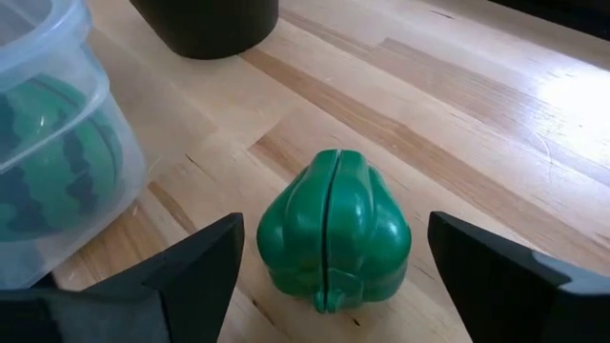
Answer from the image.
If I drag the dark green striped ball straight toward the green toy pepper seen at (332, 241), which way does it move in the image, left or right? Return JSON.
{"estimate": "right"}
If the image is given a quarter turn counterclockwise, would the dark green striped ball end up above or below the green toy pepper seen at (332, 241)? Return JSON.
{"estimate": "below"}
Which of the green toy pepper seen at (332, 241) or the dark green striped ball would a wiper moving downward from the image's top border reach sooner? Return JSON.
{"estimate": "the dark green striped ball"}
